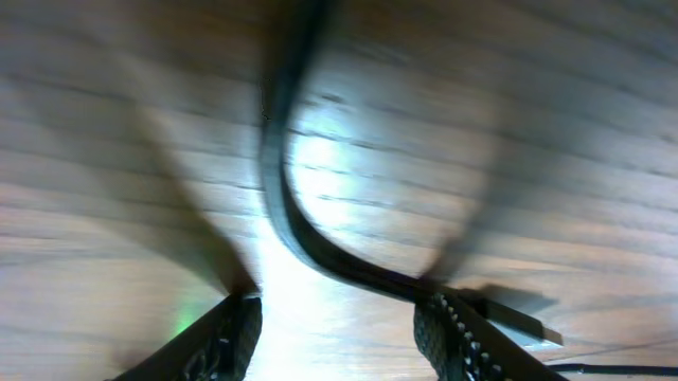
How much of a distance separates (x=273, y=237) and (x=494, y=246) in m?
0.05

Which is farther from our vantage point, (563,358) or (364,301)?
(563,358)

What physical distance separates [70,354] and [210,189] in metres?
0.11

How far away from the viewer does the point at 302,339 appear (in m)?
0.13

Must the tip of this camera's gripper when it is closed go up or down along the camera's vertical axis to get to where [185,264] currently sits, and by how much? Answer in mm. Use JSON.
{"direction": "up", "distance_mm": 17}

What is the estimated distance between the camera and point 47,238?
67 millimetres

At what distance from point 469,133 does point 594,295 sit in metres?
0.10

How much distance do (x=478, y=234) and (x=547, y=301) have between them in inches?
2.40

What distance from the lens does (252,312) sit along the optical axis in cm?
9.7

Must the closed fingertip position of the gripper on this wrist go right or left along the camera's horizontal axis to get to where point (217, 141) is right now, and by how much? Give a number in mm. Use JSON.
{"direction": "left", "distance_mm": 18}

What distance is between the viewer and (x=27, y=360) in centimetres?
12.1

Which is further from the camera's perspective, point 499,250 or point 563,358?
point 563,358

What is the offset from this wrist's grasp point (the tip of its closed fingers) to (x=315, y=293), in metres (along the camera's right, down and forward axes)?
(-0.006, -0.005, 0.001)

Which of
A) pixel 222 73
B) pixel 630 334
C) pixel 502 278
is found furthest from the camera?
pixel 630 334

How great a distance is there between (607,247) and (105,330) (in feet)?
0.48

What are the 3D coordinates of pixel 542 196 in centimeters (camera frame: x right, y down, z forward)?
(4.1, 0.1, 6.9)

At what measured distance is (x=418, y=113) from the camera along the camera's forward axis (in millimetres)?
51

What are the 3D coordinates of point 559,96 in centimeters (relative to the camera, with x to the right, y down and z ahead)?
(3.2, -1.4, 5.0)

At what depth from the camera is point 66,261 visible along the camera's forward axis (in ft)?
0.24

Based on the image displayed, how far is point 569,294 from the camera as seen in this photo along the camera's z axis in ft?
0.37

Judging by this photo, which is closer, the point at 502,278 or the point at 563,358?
the point at 502,278

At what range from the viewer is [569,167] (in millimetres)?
63

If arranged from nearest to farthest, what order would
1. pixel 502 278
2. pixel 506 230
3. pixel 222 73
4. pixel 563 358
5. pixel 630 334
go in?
pixel 222 73 < pixel 506 230 < pixel 502 278 < pixel 630 334 < pixel 563 358

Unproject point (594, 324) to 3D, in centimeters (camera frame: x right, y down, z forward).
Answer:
(10.6, 5.6, 14.3)

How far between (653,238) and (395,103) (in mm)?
86

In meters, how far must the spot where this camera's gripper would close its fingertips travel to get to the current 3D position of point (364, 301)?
0.01

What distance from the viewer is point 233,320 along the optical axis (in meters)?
0.08
